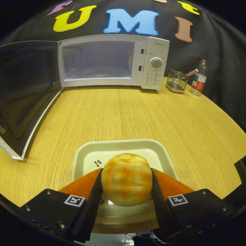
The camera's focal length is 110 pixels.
> How far away does the single white tray near (124, 148) sit from the point where this was shot? Use a full sentence.
Seen from the camera, the single white tray near (124, 148) lies at a depth of 0.180 m.
> How far apart, point to point, are the single white tray near (124, 148) and the point at (86, 133)? Use a full sentence.
Taking depth into account, the single white tray near (124, 148) and the point at (86, 133) are 0.085 m apart.
> How far is the point at (207, 104) located from the point at (195, 82)? Use a full sentence.
Going straight from the point at (207, 104) to the point at (195, 82) covers 0.133 m.
> distance camera the point at (194, 70)
Use a full sentence.
From the look of it, the point at (194, 70) is 0.321 m from the camera.
> Depth to the point at (207, 104), please. Use a full sentence.
The camera sees the point at (207, 104) at a depth of 0.379 m.
> Quick one: depth of the point at (62, 98)? Tell me briefly.
The depth of the point at (62, 98) is 0.338 m.
> Am I right that the point at (141, 174) is closer to the camera than the point at (130, 57), or not? Return a boolean.
True
